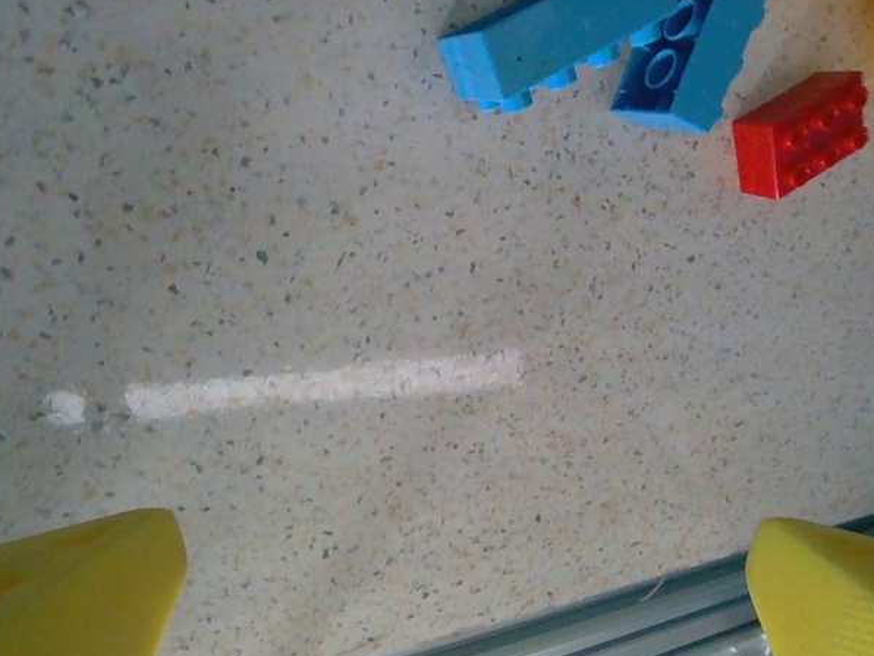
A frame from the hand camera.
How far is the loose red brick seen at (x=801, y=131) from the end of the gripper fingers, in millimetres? About 212 millimetres.
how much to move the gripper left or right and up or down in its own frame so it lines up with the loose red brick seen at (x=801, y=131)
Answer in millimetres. Right: 128 millimetres / up: 44 millimetres.
